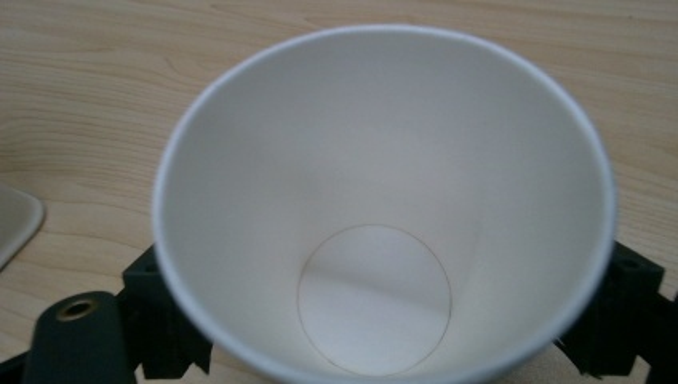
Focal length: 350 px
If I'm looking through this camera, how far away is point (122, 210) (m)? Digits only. 0.156
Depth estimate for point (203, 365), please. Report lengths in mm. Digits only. 72
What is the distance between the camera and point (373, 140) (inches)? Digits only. 3.4
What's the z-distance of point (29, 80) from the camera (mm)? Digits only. 218
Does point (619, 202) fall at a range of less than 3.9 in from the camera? nope
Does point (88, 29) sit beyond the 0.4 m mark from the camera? nope
